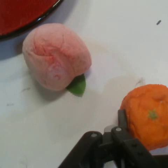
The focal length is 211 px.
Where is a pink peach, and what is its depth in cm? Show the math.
Position in the image: (54, 55)
Opposite edges: (34, 29), (74, 78)
Size in pixels = sqrt((74 - 34)**2 + (78 - 29)**2) = 63 px
Real size ~ 6.5 cm
Depth = focal length * real size / size in pixels = 211 * 6.5 / 63 = 21.8 cm
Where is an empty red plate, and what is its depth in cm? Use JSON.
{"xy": [21, 13], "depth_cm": 29.5}
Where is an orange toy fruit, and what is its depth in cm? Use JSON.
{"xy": [152, 115], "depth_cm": 16.1}
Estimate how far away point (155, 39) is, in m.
0.278
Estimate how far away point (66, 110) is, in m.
0.251
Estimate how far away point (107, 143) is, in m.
0.131
